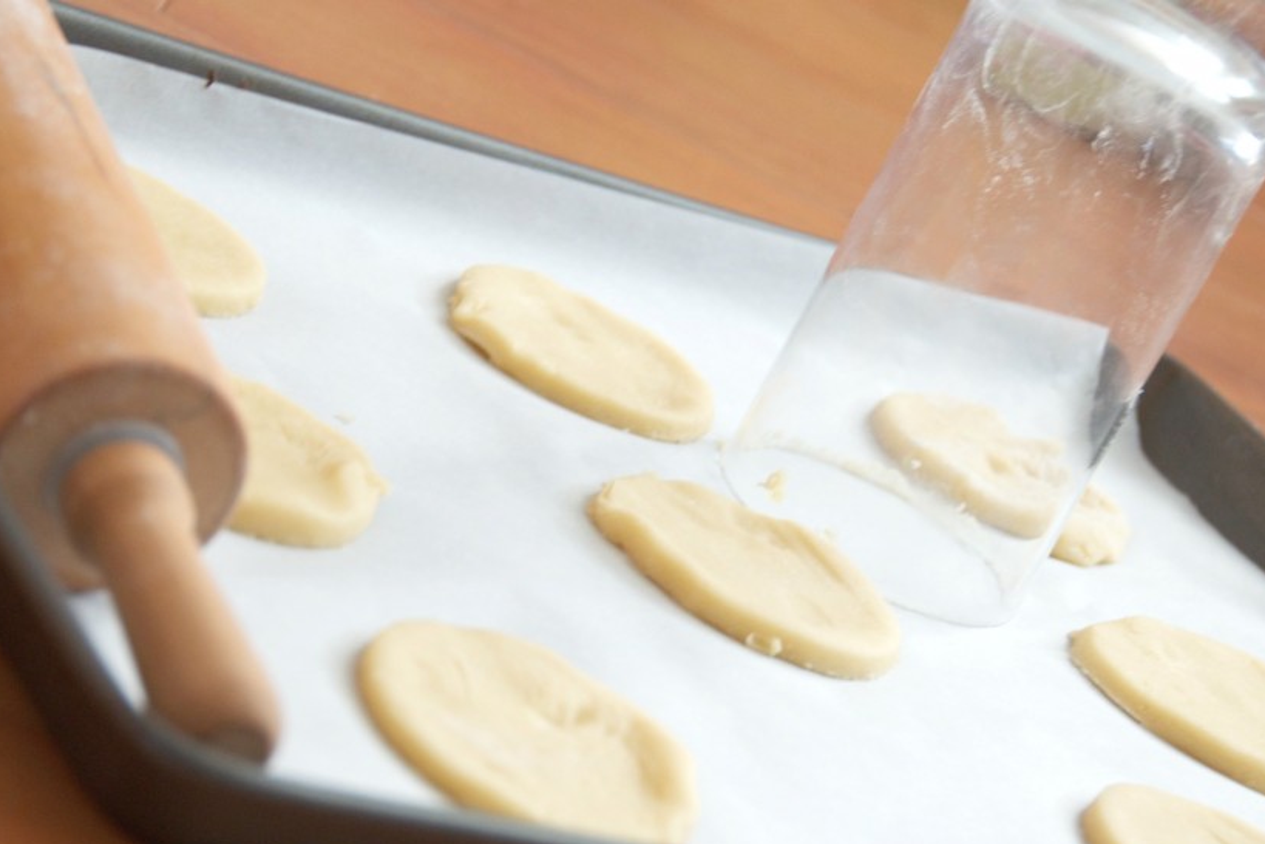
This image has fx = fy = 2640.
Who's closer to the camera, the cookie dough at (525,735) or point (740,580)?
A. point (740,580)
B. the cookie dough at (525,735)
B
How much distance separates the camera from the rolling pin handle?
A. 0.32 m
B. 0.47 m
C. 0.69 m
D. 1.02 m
B
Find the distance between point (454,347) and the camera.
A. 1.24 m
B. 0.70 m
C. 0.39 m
B
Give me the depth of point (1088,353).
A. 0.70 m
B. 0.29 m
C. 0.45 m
A
